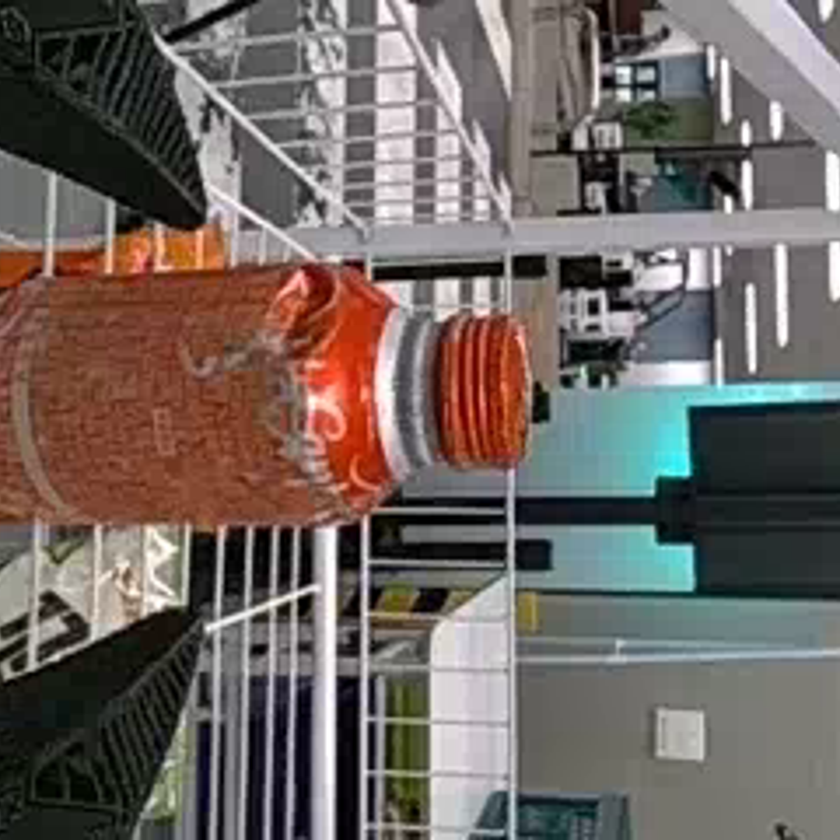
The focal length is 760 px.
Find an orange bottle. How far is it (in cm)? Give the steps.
Location: (208, 397)
Edges: (246, 271), (246, 523)
Span in pixels = 523 − 271 = 252 px
Actual span ≈ 5.9 cm
Depth = focal length × actual span / span in pixels = 760 × 5.9 / 252 = 17.8 cm
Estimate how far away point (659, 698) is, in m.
1.950
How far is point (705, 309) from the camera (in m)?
7.924
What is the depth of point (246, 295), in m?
0.174
